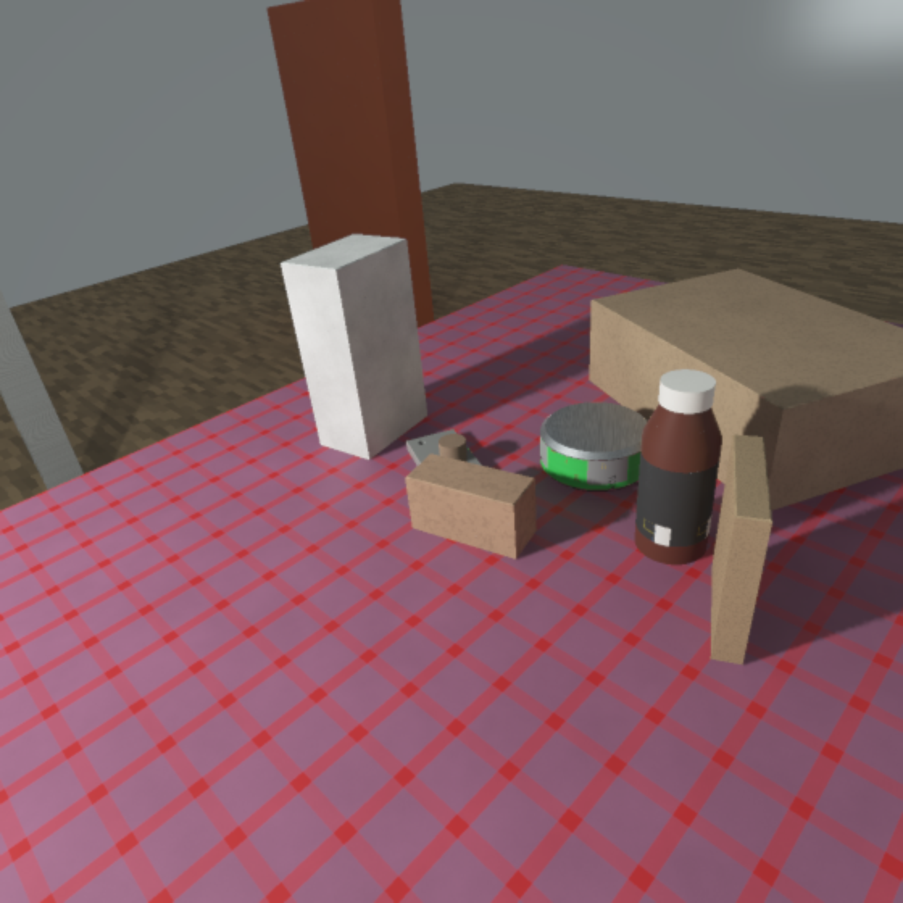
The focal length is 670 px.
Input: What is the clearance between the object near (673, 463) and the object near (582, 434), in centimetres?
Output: 3.9
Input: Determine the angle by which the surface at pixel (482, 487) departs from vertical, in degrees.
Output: 89
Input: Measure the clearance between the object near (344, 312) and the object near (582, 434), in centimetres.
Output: 12.6
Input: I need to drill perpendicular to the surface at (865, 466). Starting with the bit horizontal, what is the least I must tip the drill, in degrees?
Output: 0
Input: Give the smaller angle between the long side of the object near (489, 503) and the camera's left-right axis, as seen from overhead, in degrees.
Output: 30
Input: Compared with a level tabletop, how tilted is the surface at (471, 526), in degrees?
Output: 90
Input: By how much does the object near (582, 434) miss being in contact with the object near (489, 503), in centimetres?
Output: 5.4
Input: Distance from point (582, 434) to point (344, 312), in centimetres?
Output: 20.0
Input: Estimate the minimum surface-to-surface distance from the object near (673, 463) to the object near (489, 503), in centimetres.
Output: 6.6
